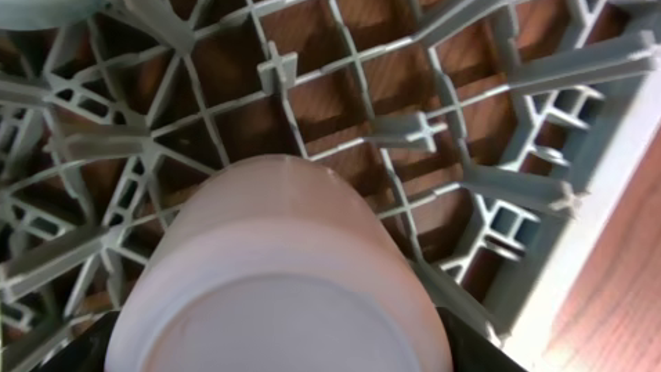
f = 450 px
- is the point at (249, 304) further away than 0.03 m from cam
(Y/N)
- Y
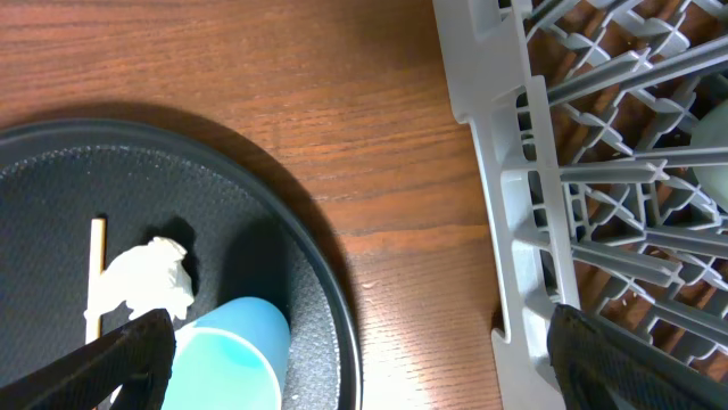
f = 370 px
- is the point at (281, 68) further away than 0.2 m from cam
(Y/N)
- Y
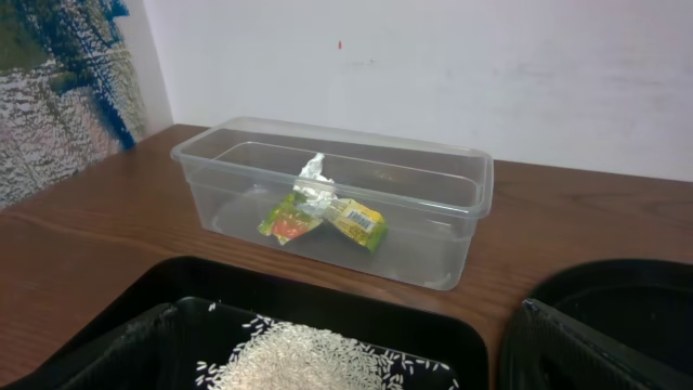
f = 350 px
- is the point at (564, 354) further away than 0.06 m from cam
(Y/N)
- Y
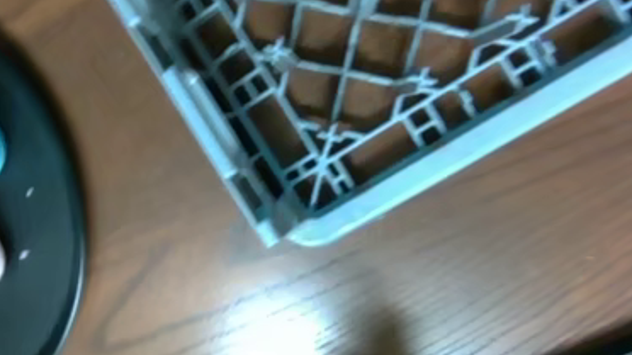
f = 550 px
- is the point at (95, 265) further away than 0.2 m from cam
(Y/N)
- Y
